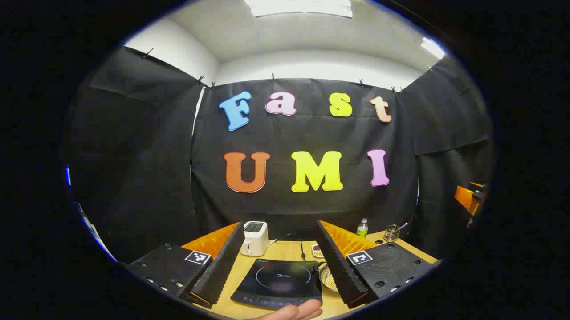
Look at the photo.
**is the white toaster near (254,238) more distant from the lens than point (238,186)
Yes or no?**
no

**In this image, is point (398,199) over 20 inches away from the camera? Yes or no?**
yes

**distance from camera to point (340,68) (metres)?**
1.031 metres

